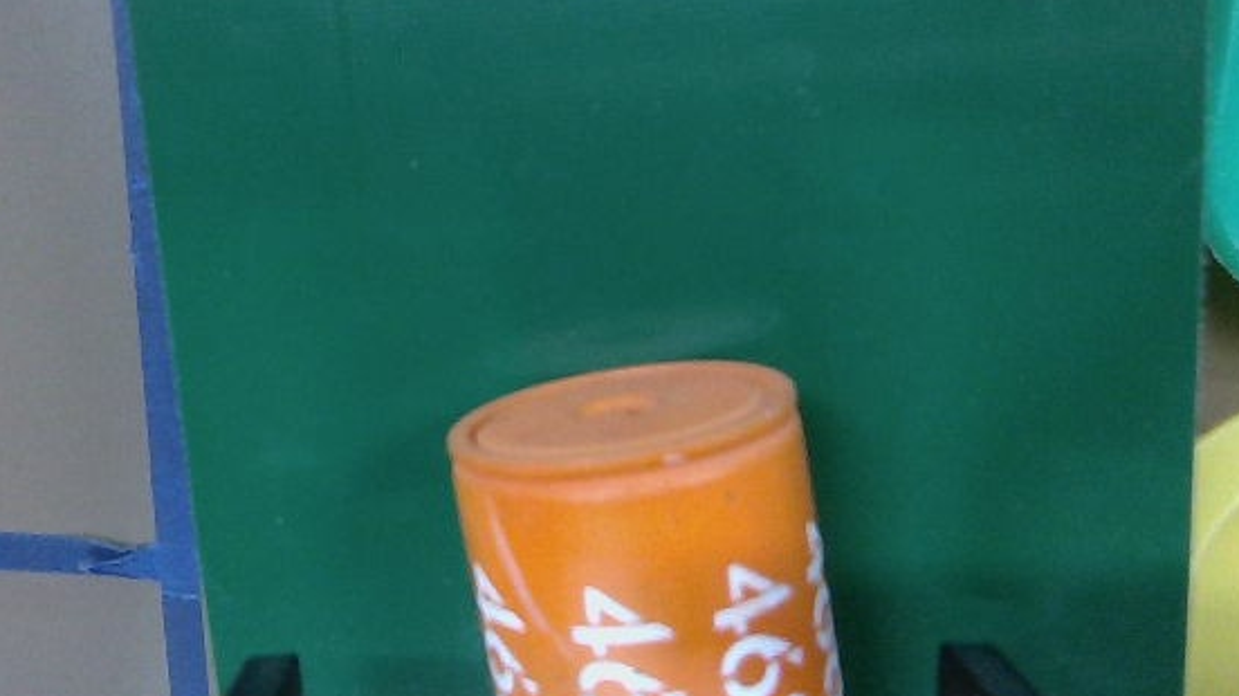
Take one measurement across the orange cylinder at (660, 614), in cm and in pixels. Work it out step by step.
Actual size ≈ 4.4 cm
Edges: (485, 641), (824, 589)
Size in the image = √((824 − 485)² + (641 − 589)²) = 343 px
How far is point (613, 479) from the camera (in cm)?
11.9
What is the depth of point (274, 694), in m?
0.13
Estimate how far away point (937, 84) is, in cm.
14.0
